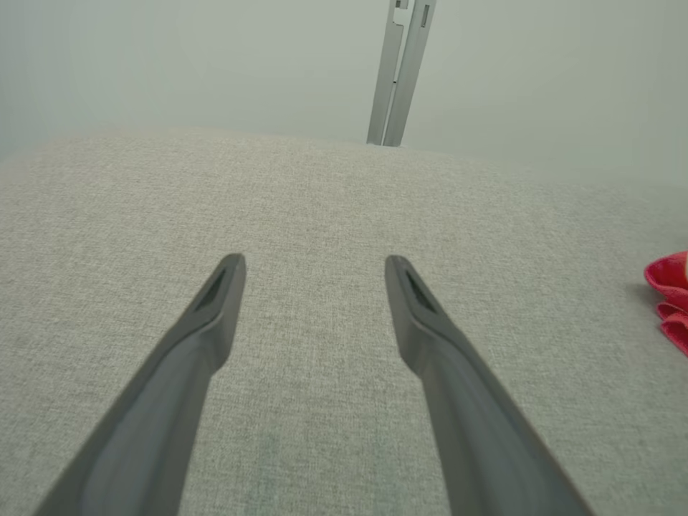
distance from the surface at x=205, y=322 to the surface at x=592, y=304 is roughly 262 millimetres
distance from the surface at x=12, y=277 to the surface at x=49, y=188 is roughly 121 millimetres
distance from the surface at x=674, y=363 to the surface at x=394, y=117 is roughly 639 millimetres
